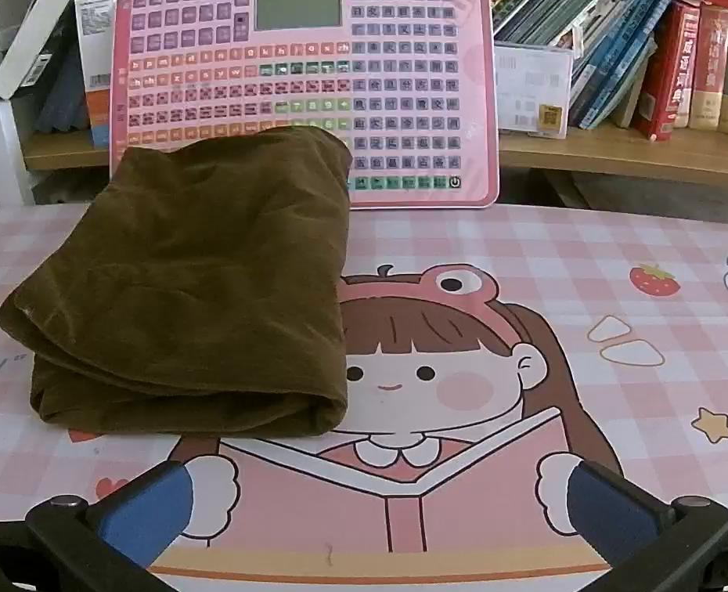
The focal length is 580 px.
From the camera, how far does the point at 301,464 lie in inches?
9.74

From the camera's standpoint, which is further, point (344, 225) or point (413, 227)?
point (413, 227)

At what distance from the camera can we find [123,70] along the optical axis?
16.77 inches

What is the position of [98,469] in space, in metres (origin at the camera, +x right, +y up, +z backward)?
(-0.123, -0.078, -0.242)

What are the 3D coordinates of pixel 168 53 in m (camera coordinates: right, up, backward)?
(-0.157, 0.197, -0.426)

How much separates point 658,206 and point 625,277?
0.705 feet

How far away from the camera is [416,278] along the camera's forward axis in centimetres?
37.1

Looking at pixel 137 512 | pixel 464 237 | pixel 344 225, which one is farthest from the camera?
pixel 464 237

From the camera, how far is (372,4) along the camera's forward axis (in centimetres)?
42.6

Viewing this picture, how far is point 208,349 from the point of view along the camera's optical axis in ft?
0.809

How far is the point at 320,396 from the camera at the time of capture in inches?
9.46

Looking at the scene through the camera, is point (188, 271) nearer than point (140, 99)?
Yes

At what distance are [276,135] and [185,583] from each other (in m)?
0.279

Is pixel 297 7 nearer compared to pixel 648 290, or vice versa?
pixel 648 290

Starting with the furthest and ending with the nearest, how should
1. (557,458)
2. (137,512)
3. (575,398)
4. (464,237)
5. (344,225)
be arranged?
(464,237) → (344,225) → (575,398) → (557,458) → (137,512)

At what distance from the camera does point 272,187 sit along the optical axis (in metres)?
0.328

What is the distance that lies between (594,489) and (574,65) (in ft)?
1.552

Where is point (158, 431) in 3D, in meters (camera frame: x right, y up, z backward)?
(-0.097, -0.063, -0.259)

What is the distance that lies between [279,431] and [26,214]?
0.375 metres

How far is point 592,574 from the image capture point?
7.71 inches

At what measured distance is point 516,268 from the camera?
380 mm

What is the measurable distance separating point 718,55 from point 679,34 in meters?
0.112

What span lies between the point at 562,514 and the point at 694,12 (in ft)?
1.535
